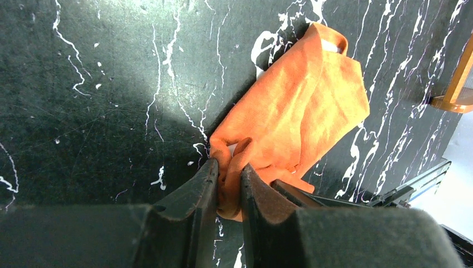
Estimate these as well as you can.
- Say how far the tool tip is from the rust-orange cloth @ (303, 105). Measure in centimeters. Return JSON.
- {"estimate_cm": 6.4}
